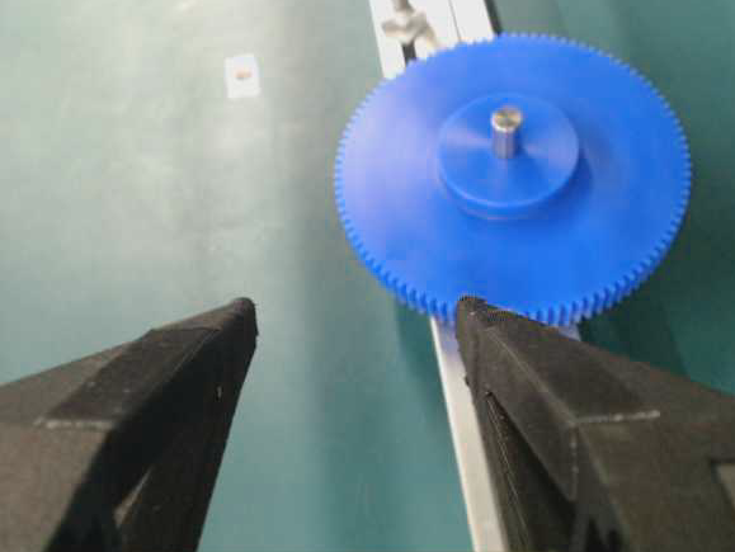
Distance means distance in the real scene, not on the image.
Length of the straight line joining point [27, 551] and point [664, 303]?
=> 32.6 centimeters
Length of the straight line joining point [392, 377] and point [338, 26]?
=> 21.7 centimeters
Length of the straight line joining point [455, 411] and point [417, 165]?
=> 10.5 centimeters
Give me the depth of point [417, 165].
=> 34.9 centimeters
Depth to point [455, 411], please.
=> 34.3 centimeters
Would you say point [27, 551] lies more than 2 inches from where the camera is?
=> yes
